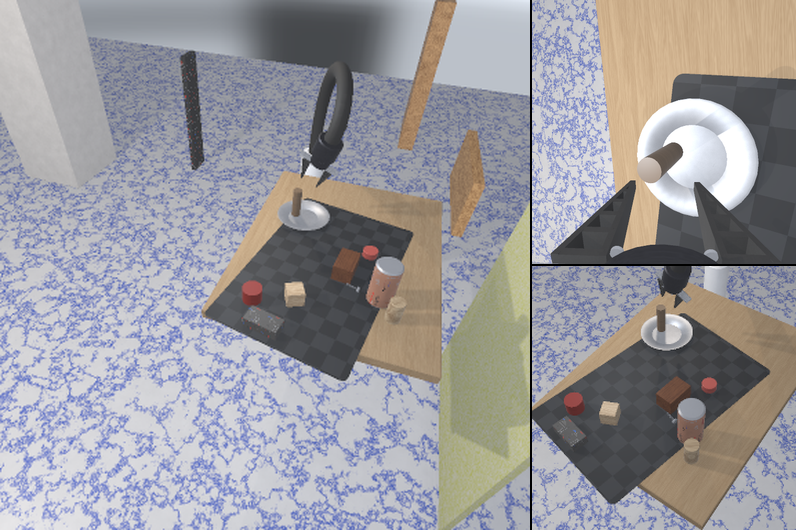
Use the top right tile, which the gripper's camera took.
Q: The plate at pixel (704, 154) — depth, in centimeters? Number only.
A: 26.3
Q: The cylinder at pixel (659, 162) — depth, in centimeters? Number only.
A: 19.4
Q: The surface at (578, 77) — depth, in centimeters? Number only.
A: 134.7
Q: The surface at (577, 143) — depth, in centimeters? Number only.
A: 143.0
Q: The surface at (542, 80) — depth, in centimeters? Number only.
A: 147.2
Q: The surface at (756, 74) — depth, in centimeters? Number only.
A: 23.4
